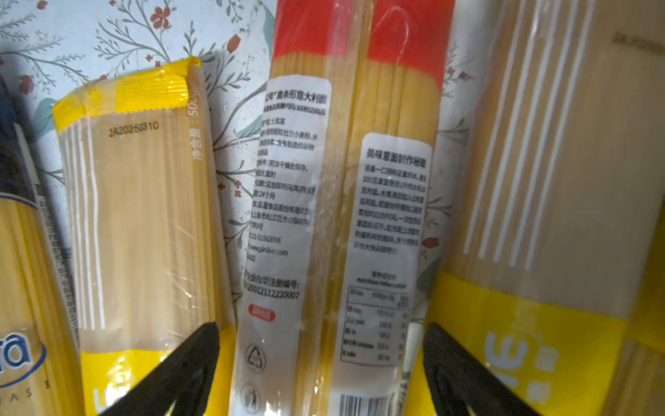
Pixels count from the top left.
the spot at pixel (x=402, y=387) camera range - 128 mm
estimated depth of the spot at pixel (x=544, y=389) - 94 mm
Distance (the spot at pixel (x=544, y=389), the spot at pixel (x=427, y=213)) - 80 mm
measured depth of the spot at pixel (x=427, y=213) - 126 mm
